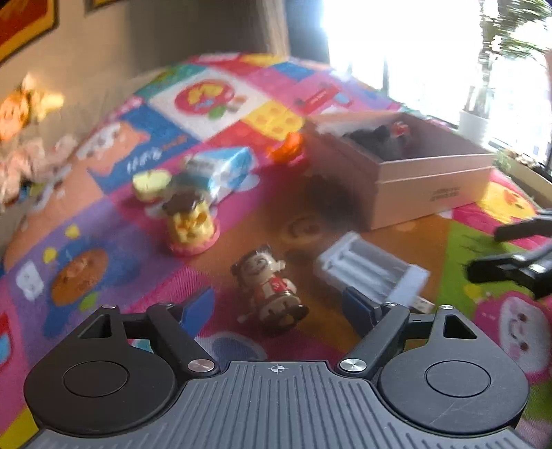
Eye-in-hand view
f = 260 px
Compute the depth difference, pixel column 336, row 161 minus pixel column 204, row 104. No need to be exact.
-19 centimetres.
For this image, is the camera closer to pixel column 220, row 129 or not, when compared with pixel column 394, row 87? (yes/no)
Yes.
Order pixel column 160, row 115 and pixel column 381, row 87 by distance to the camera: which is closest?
Pixel column 160, row 115.
